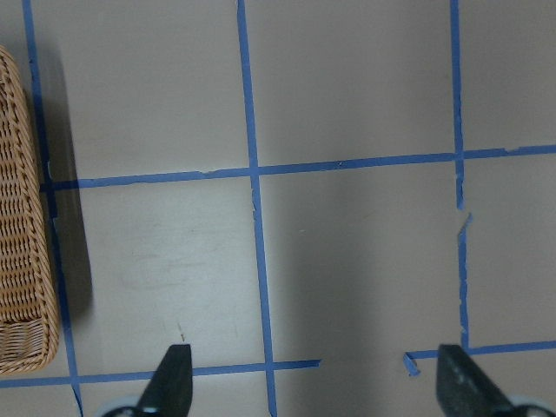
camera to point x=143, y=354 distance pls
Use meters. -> 0.492 m
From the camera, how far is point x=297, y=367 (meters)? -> 0.495 m
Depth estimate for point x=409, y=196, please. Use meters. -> 0.475 m
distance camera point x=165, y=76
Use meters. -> 0.460 m
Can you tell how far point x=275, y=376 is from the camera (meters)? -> 0.496 m
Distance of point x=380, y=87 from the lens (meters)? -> 0.463 m
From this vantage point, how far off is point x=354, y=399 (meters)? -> 0.499 m
